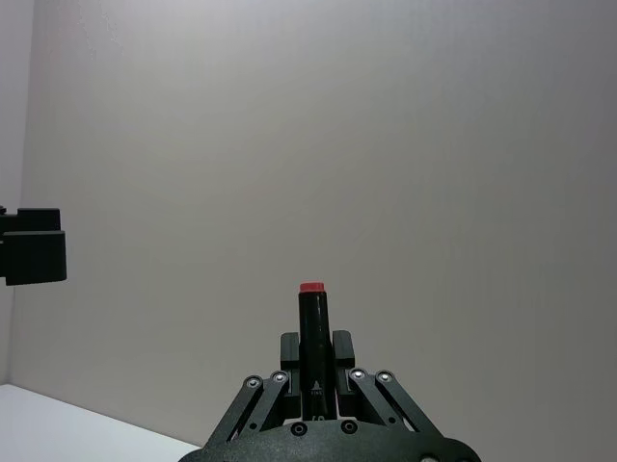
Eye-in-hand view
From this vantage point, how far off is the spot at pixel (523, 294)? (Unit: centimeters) Somewhere near 34.5 cm.
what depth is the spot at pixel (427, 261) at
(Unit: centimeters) About 38.7 cm.
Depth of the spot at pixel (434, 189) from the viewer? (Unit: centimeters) The spot at pixel (434, 189) sits about 38.9 cm away.
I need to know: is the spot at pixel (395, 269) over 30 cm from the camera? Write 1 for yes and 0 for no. 1
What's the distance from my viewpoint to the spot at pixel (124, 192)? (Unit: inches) 23.7 in or so.
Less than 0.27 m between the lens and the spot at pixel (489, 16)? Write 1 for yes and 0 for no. 0
